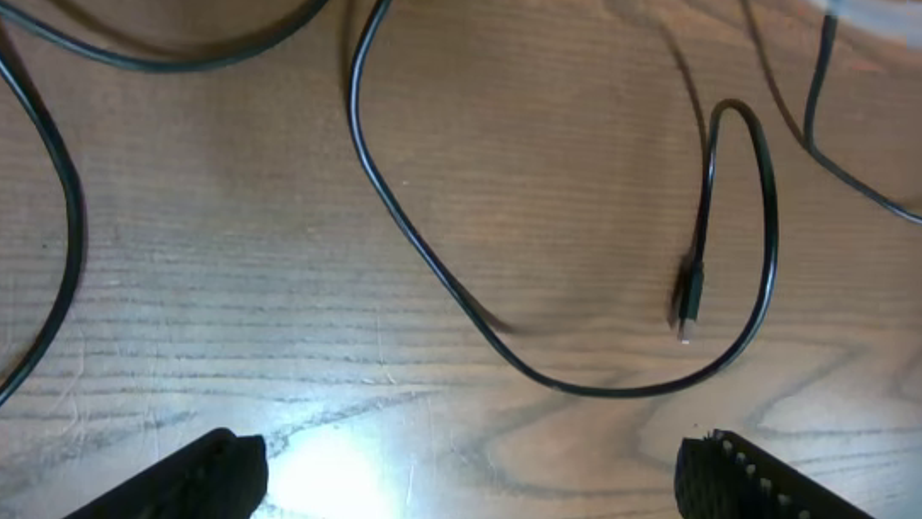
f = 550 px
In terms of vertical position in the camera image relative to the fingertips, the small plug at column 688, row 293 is further up.
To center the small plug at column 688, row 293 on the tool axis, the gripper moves 4.7 in right and 3.0 in down.
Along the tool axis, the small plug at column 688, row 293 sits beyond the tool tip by 8.0 in.
